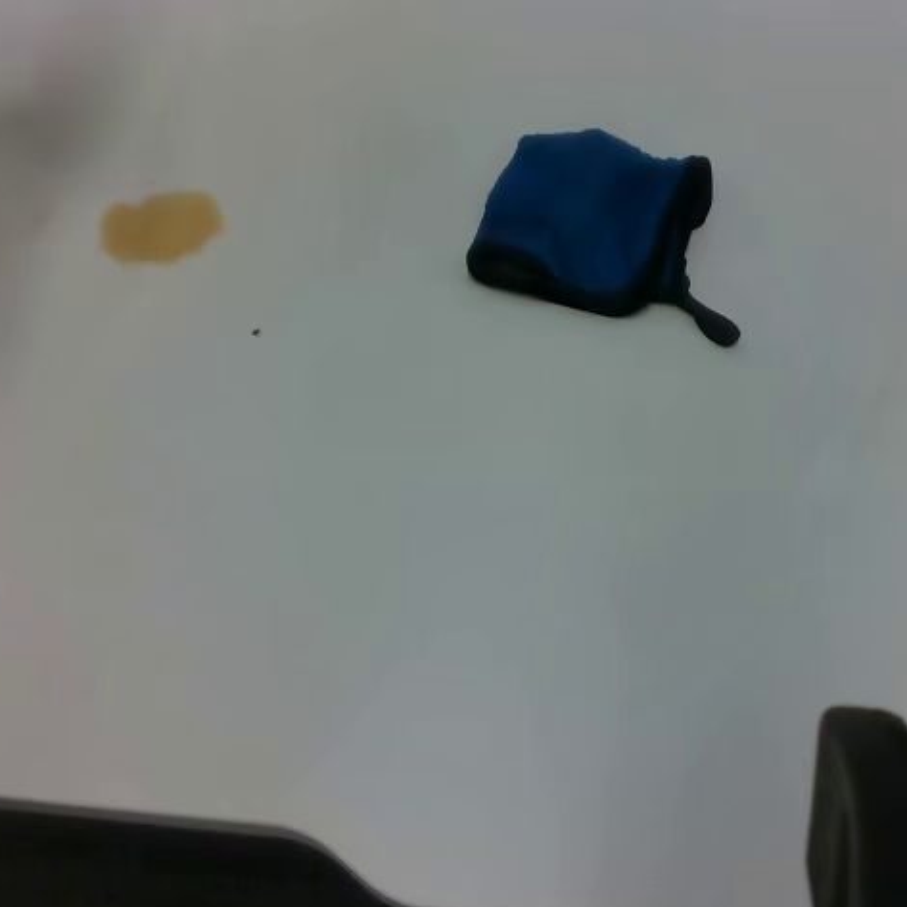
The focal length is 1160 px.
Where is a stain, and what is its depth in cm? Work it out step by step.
Pixel: (167, 229)
Opposite edges: (102, 235), (222, 221)
Apparent size = √((222 - 102)² + (235 - 221)²) = 121 px
Actual size ≈ 6.4 cm
Depth = focal length × actual size / apparent size = 1160 × 6.4 / 121 = 61.4 cm
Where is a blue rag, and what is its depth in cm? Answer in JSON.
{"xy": [589, 221], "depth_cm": 62.4}
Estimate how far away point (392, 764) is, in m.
0.474
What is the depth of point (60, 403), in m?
0.574
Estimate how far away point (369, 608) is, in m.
0.512
